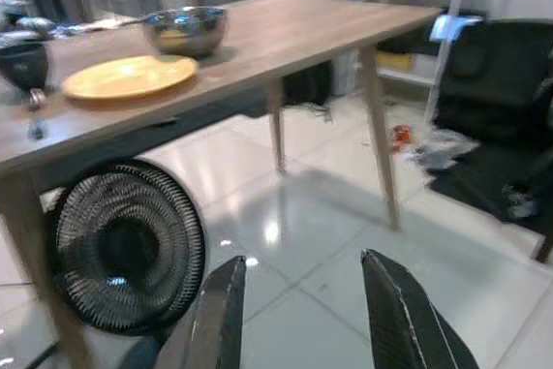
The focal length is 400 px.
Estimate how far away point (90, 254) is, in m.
0.583
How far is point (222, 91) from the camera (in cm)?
57.6
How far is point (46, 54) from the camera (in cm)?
58.2
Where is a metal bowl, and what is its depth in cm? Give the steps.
Location: (184, 30)
Endpoints: (145, 32), (224, 32)
Size in pixels = 224 - 145 = 79 px
Real size ≈ 13.0 cm
Distance from the camera = focal length · real size / size in pixels = 400 · 13.0 / 79 = 65.8 cm
